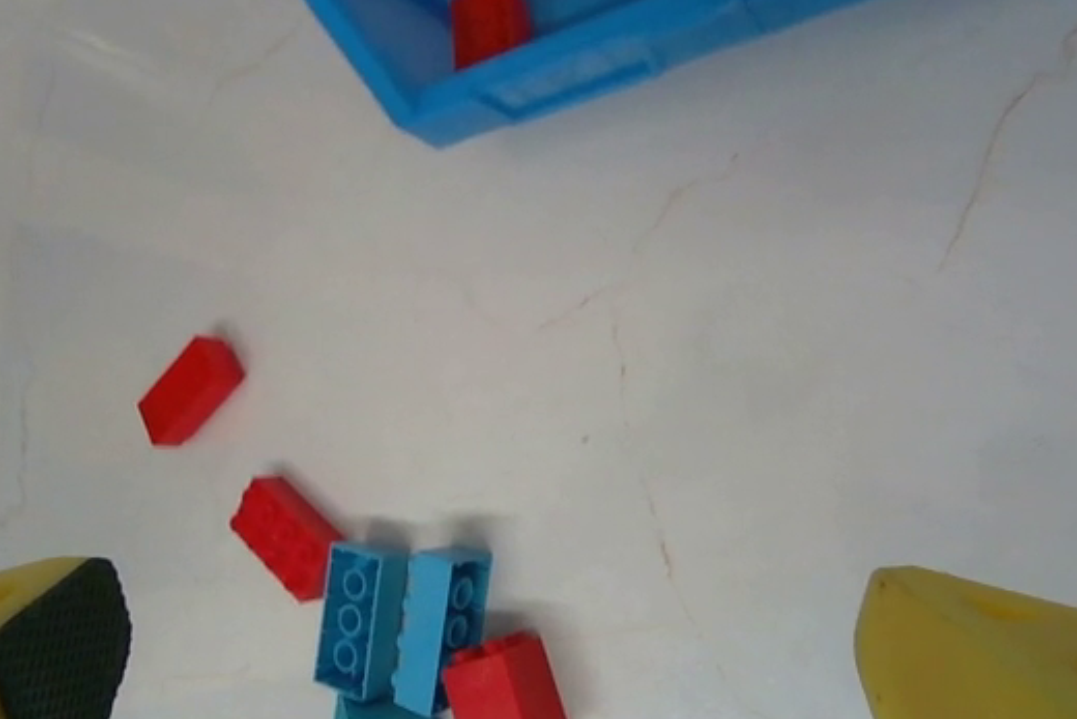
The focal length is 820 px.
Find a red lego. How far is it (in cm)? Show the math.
Pixel: (510, 717)
Opposite edges: (453, 716), (556, 684)
Apparent size = sqrt((556 - 453)^2 + (716 - 684)^2) = 108 px
True size: about 4.3 cm
Depth = focal length * true size / apparent size = 820 * 4.3 / 108 = 32.6 cm
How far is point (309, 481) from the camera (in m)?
0.424
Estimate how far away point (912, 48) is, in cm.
29.6
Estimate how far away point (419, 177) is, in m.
0.414
